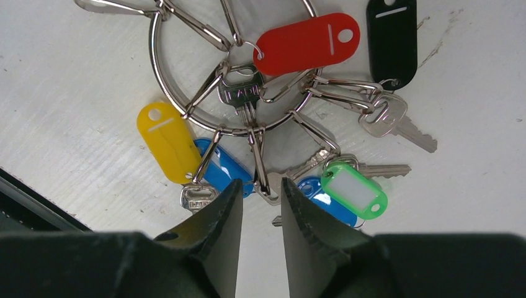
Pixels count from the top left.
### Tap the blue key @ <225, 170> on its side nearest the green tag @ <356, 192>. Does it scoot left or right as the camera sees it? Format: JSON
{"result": "left"}

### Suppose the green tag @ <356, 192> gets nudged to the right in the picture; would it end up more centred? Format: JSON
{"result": "no"}

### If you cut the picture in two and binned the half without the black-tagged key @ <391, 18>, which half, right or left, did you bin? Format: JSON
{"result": "left"}

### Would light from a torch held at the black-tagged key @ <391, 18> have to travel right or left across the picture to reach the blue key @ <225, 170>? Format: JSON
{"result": "left"}

